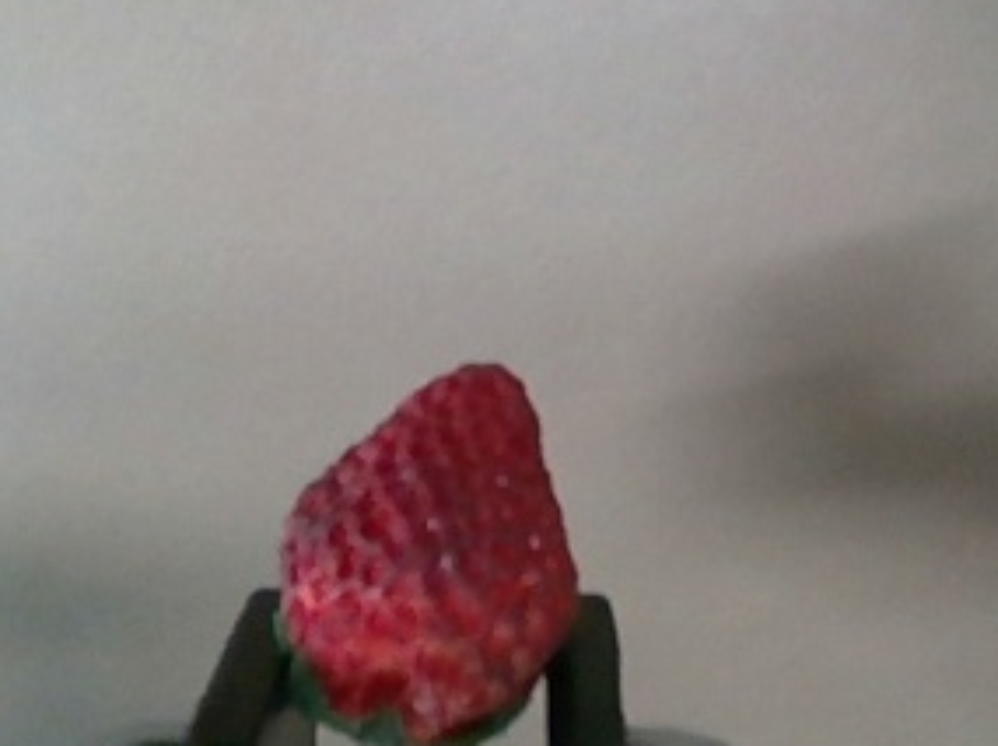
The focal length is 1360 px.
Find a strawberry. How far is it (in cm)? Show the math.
Pixel: (425, 551)
Edge pixels: (381, 424), (463, 742)
Size in the image = √((463 − 381)² + (742 − 424)²) = 328 px
Physical size ≈ 3.5 cm
Depth = focal length × physical size ÷ size in the image = 1360 × 3.5 ÷ 328 = 14.5 cm
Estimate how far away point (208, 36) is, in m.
0.262
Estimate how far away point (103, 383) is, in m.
0.295
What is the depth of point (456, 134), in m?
0.245
